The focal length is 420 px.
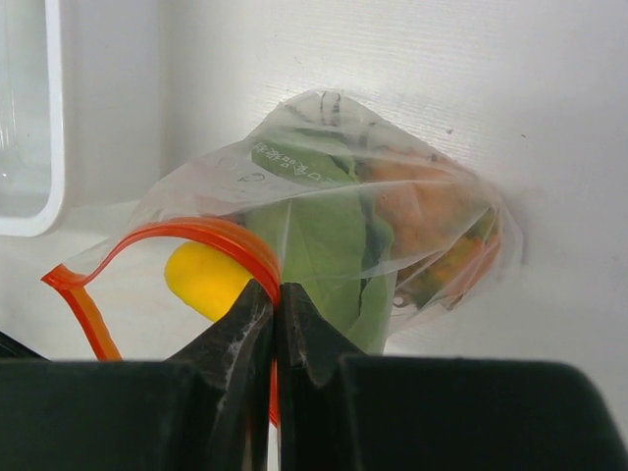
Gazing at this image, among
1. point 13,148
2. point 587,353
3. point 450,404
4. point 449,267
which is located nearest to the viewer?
point 450,404

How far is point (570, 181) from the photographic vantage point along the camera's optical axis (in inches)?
12.45

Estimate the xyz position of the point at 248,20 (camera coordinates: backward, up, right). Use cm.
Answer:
(-37.9, 19.6, -6.0)

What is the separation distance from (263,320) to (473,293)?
281 mm

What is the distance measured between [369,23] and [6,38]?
435 millimetres

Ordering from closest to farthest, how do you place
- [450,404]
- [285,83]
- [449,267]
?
[450,404] → [449,267] → [285,83]

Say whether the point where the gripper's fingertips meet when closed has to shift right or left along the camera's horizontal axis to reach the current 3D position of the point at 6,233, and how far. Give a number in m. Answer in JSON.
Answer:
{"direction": "left", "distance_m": 0.223}

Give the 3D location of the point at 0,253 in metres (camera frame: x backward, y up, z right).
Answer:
(-0.523, -0.024, -0.412)

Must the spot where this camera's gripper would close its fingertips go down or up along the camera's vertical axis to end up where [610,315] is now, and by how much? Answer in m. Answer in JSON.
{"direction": "down", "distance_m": 0.040}

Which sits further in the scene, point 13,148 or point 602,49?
point 13,148

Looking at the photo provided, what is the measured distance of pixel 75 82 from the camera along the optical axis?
28.7cm

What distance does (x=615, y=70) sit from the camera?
301mm

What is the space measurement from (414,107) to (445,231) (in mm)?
118

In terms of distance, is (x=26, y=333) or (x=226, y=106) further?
(x=26, y=333)

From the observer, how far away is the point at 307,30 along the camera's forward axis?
36.4 cm

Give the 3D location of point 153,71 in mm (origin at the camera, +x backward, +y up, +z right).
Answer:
(-394, 158, -154)

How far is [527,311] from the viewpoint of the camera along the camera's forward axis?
0.335 m

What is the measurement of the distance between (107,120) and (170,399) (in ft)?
1.137

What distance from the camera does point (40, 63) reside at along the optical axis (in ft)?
1.512

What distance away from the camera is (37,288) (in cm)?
50.6

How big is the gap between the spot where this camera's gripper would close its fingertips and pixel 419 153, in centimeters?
22.2

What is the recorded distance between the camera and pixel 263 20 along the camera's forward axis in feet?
1.231

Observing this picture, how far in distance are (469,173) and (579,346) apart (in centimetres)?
15.2

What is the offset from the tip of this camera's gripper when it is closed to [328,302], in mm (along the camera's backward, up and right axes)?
(-21, -9, 19)

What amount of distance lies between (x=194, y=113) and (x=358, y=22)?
17.3 cm

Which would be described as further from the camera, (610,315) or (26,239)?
(26,239)

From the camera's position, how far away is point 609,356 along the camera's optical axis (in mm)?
321
